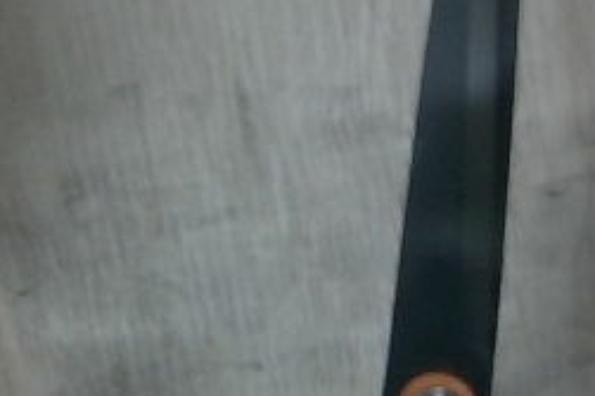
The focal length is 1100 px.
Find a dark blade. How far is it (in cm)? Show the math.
Pixel: (458, 179)
Endpoints: (414, 153), (509, 160)
Span in the image = √((509 - 414)² + (160 - 153)²) = 95 px
Physical span ≈ 1.2 cm
Depth = focal length · physical span / span in the image = 1100 · 1.2 / 95 = 13.9 cm
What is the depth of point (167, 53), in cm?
18.2
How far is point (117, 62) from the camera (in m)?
0.182
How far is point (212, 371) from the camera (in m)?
0.195
